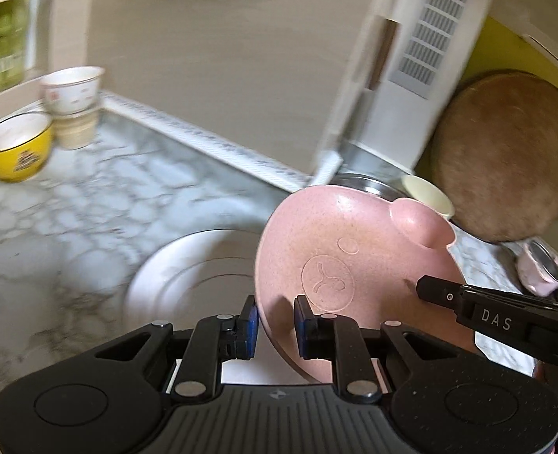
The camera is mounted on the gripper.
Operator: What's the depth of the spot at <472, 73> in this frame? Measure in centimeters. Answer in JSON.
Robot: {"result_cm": 43.3}
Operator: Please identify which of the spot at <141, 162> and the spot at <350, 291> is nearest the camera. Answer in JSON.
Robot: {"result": "spot at <350, 291>"}
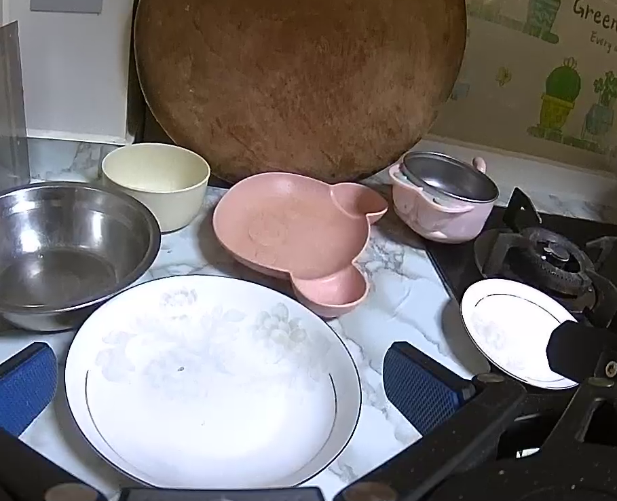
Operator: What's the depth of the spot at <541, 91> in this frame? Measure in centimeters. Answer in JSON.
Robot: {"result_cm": 76.9}
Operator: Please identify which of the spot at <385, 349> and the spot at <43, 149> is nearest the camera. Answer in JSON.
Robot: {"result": "spot at <385, 349>"}
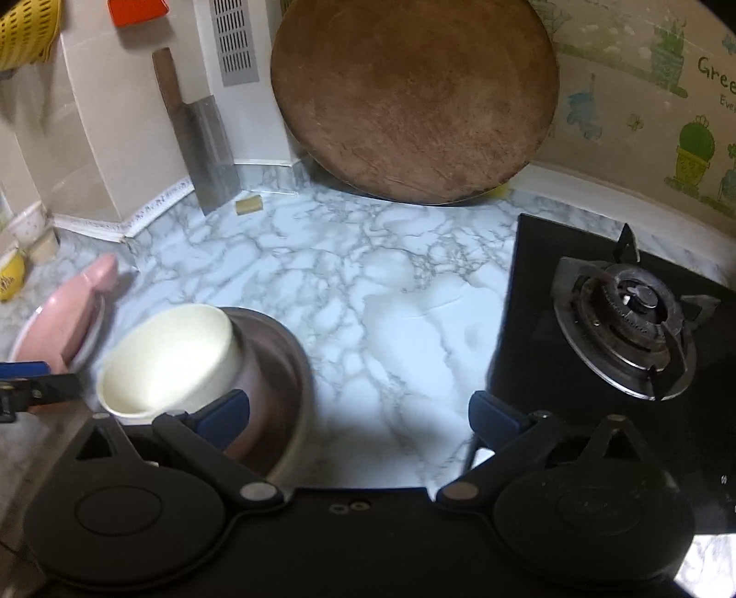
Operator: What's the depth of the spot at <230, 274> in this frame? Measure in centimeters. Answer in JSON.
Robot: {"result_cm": 42.1}
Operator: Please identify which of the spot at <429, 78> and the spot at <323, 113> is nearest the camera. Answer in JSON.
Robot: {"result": "spot at <429, 78>"}
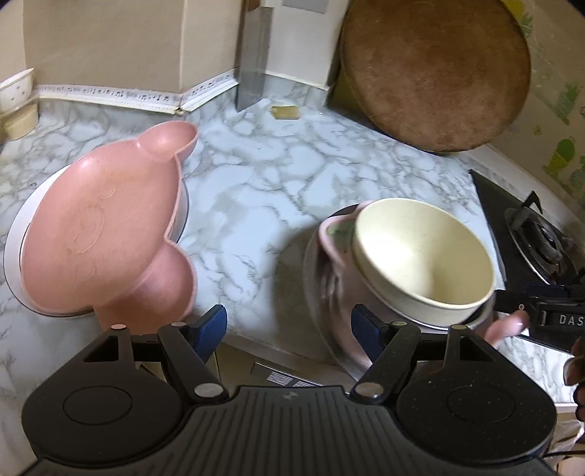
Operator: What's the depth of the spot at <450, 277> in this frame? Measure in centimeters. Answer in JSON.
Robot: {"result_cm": 19.7}
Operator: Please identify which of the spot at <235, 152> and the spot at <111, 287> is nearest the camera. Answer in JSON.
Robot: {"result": "spot at <111, 287>"}
